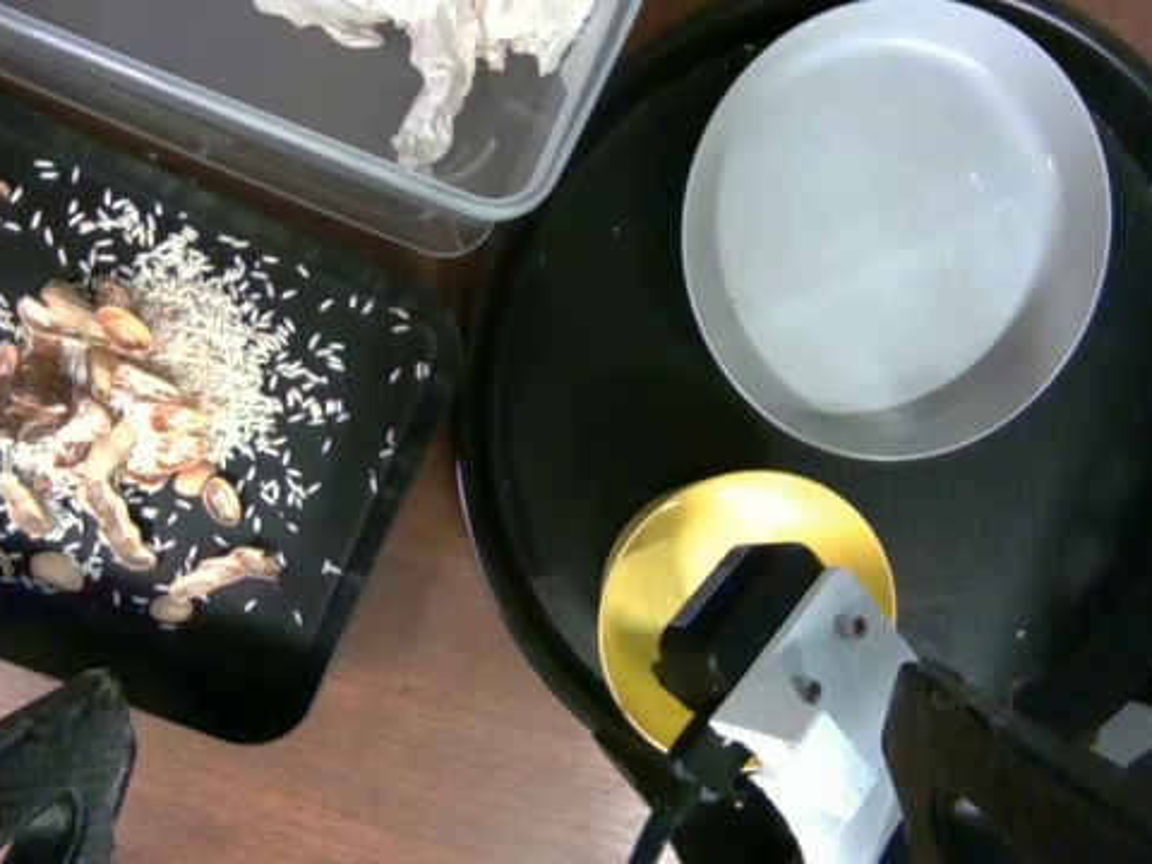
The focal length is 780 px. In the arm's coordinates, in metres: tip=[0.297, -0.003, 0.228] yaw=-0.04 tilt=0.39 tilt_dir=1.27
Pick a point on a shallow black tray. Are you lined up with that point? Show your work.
Shallow black tray: pixel (222, 673)
Where the gripper would land: (457, 471)
Gap right in the image: about -0.099 m
Gap up in the image: about -0.085 m
Image right, in the arm's axes = (cos(yaw), sin(yaw)) = (cos(-0.04), sin(-0.04)) = (0.999, -0.040)
Image up, in the arm's axes = (-sin(yaw), cos(yaw)) = (0.040, 0.999)
Move = gap right * image right + gap up * image up = -0.099 * (0.999, -0.040) + (-0.085) * (0.040, 0.999) = (-0.102, -0.081) m
Goal = tip + move = (0.297, -0.003) + (-0.102, -0.081) = (0.195, -0.084) m
Distance to move = sqrt((-0.102)^2 + (-0.081)^2) = 0.130 m
Lined up (within 0.02 m)? 0.130 >= 0.02, so no
